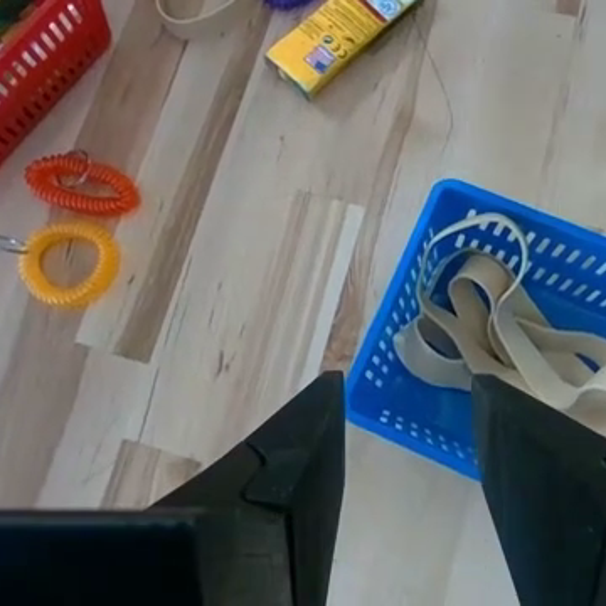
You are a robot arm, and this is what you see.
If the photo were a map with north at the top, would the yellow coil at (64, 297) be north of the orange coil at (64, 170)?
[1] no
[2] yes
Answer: 1
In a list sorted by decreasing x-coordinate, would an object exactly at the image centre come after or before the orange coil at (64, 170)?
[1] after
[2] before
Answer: 2
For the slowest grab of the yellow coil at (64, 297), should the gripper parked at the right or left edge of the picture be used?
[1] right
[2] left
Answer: 1
